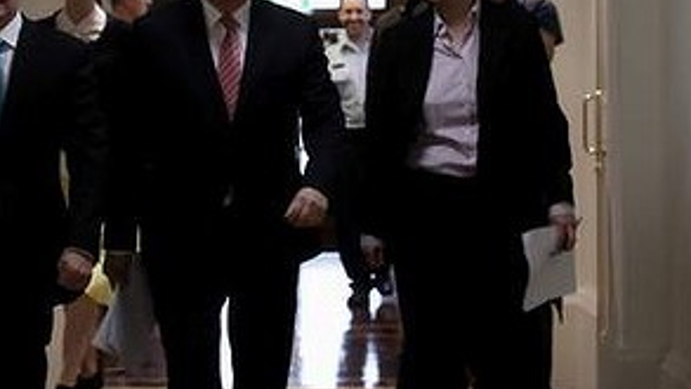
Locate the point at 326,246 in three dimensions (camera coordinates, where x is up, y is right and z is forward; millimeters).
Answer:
(-364, -133, 16331)

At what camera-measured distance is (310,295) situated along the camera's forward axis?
49.7 feet

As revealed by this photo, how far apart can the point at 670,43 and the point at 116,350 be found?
2.64 m

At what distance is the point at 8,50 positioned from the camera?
20.8ft

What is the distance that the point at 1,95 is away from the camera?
632 centimetres

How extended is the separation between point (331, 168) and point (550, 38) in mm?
2390

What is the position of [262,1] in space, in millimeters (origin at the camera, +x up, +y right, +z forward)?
(538, -230, 6473)

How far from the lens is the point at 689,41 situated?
7.33 meters

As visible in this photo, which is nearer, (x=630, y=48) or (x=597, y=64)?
(x=630, y=48)

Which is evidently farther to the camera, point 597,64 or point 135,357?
point 597,64

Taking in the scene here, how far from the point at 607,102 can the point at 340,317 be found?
221 inches

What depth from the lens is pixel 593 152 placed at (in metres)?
9.82

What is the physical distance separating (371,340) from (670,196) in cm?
478

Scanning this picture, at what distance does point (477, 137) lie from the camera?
663cm

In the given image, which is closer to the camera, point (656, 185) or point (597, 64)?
point (656, 185)

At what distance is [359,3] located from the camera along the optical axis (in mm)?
11546

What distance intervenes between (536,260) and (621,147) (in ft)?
4.35

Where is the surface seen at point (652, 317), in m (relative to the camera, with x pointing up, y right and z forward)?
(-0.41, 1.03, 7.87)

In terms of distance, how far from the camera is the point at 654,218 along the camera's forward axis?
7854 mm

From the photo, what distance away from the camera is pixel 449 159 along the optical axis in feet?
21.8

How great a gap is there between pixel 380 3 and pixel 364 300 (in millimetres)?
2385
